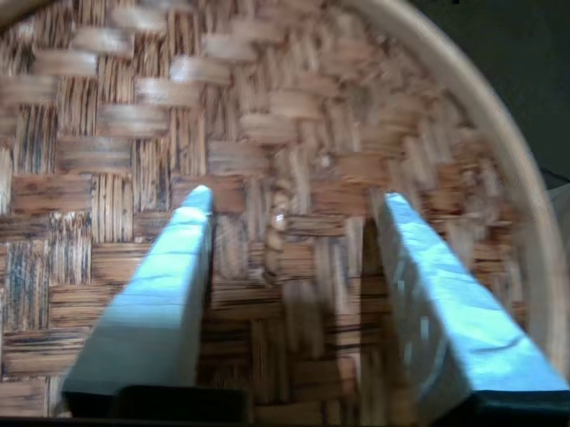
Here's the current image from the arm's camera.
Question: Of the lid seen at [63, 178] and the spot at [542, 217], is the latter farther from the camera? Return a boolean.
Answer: true

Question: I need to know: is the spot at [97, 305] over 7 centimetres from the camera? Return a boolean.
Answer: true

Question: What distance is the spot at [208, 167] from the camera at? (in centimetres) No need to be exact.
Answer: 13

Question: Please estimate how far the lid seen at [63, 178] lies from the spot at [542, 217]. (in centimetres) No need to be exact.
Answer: 20

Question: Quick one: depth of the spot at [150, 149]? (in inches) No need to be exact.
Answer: 5

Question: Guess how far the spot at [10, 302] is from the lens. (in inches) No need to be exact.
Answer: 4

